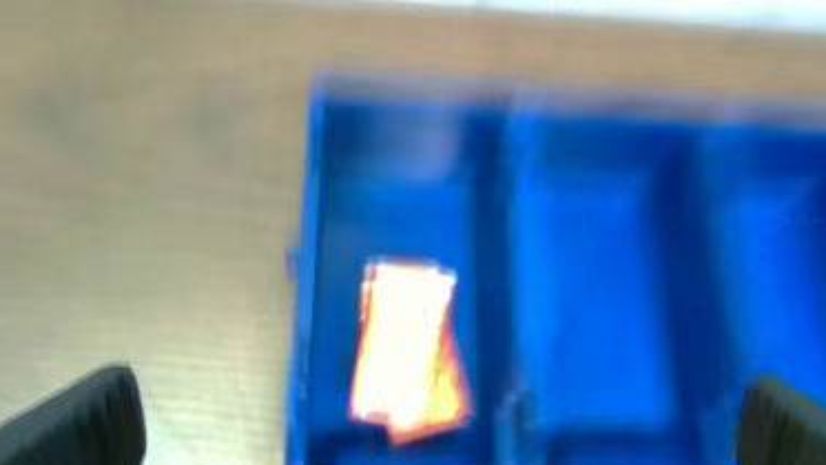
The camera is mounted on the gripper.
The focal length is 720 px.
Input: How far ahead of your fingertips is the blue tray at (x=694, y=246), counting only the way the gripper faces in cm? Reply in plain English.
Output: That'd be 25.0 cm.
Input: Which side of the fingers is the blue tray on, and how far over in cm? Reply in plain English.
Output: Estimate: 12.4 cm right.
